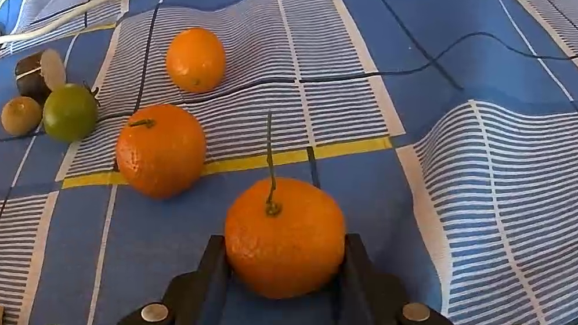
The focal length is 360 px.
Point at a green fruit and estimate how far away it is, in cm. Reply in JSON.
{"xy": [70, 109], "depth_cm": 16.6}
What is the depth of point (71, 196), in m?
0.15
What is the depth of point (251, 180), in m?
0.15
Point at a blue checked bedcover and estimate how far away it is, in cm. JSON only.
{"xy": [521, 148], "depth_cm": 14.1}
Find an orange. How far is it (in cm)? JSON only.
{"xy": [161, 143], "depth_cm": 13.2}
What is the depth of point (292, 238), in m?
0.10
